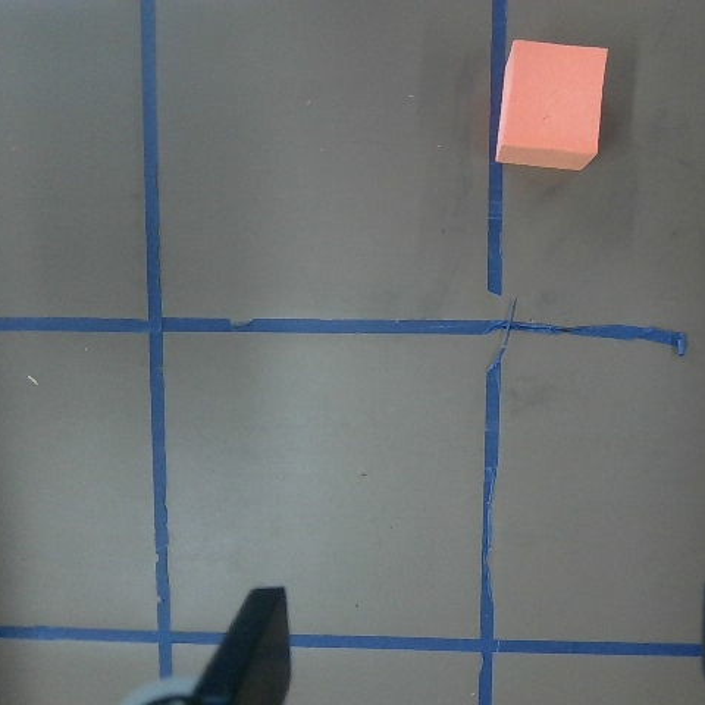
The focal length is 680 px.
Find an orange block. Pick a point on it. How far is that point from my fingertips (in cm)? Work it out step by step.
Where the fingertips would meet: at (491, 601), depth: about 16.0 cm
Orange block: at (552, 81), depth: about 41.1 cm
Ahead = object depth - fingertip depth = 41.1 - 16.0 = 25.1 cm
Right of the fingertips: about 5.6 cm
Down from the fingertips: about -22.3 cm
Distance = sqrt(ahead^2 + right^2 + down^2) = sqrt(25.1^2 + 5.6^2 + (-22.3)^2) = 34.0 cm
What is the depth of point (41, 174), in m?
0.486
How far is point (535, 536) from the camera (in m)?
0.502
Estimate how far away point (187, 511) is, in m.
0.509
